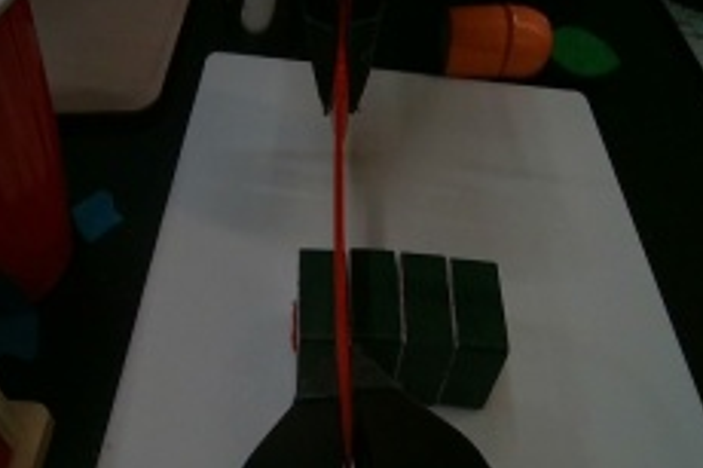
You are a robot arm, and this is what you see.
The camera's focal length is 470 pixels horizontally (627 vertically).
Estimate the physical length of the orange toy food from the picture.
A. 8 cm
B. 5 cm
A.
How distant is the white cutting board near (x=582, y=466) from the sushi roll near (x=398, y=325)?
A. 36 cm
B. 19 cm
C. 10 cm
C.
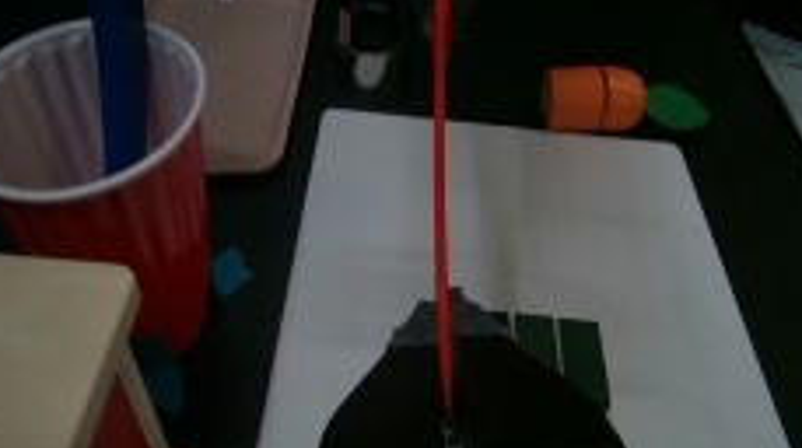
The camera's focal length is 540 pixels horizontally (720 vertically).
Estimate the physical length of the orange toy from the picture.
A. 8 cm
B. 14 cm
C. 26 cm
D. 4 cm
A.
